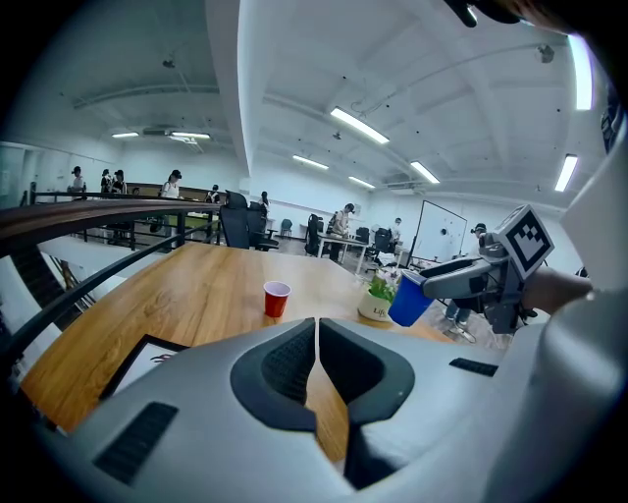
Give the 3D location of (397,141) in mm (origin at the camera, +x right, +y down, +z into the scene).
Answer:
(2258, -2891, 3194)

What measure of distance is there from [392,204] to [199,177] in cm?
748.8

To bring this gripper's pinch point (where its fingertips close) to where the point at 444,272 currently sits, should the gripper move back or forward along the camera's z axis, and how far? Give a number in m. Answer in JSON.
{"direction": "forward", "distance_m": 0.097}

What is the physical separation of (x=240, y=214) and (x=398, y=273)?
1.554 meters

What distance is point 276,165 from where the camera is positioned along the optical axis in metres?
5.269

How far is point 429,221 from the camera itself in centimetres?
201.4

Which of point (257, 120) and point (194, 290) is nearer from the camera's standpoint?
point (194, 290)

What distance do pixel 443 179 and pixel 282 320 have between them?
6.299 m

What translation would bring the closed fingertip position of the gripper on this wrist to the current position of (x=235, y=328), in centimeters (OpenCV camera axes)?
(-18.6, 12.9, 17.8)

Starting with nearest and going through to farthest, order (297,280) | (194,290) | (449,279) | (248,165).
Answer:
(449,279) → (194,290) → (297,280) → (248,165)

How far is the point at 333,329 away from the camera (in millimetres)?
91

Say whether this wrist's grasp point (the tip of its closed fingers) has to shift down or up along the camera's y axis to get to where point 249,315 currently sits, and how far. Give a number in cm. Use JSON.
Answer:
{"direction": "down", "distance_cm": 12.1}

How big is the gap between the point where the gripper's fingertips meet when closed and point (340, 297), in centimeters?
49.1

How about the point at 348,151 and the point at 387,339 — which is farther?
the point at 348,151

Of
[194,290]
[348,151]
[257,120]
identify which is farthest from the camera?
[348,151]

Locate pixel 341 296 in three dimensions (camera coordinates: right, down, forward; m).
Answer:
(0.111, 0.195, 0.582)

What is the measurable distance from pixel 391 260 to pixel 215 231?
12.338 feet

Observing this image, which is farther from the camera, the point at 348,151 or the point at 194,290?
the point at 348,151

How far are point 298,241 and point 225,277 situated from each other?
17.733 feet

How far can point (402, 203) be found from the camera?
17.320 ft

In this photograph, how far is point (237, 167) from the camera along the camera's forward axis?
15.370 ft

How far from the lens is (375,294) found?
1.443ft

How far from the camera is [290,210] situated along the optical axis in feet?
18.989

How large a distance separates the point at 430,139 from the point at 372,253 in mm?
3350

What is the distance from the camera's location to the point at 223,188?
4.679 meters

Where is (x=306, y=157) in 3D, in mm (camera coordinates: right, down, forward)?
(-272, -3069, 4546)

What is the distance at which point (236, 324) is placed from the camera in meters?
0.302
